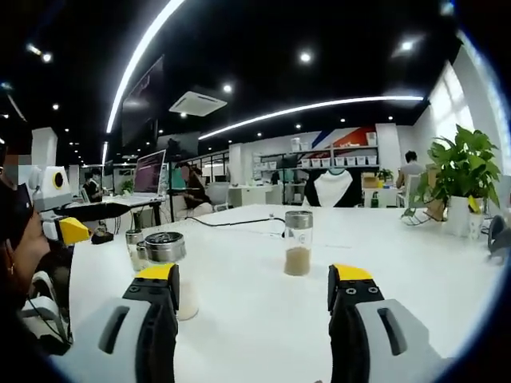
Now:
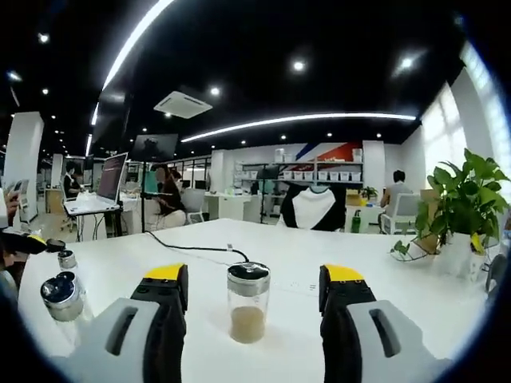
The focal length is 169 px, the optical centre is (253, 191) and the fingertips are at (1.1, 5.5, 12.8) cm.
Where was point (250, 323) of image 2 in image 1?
[300, 258]
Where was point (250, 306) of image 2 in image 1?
[298, 246]
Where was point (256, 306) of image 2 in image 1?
[303, 246]
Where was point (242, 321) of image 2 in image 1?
[294, 256]
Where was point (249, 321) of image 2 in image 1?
[299, 256]
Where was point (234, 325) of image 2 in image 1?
[287, 260]
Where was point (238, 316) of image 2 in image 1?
[291, 253]
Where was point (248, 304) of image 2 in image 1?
[297, 245]
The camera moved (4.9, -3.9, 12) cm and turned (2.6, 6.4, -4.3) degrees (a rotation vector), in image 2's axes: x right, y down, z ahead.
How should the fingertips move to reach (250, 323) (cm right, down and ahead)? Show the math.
Match in image 1: (300, 258)
Lens distortion: too large to triangulate
Depth ~ 17.6 cm
Right of the camera ~ -0.5 cm
Down from the camera ~ 17.8 cm
Offset = (right, down, depth) - fingertips = (-0.5, 17.8, 17.6) - (1.1, 5.5, 12.8) = (-1.6, 12.3, 4.8) cm
Between the fingers? no
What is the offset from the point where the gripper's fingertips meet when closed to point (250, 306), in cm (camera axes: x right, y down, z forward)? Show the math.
Match in image 1: (298, 246)
Lens distortion: too large to triangulate
Depth ~ 17.4 cm
Right of the camera ~ -0.4 cm
Down from the camera ~ 14.2 cm
Offset = (right, down, depth) - fingertips = (-0.4, 14.2, 17.4) - (1.1, 5.5, 12.8) = (-1.5, 8.7, 4.6) cm
Between the fingers? no
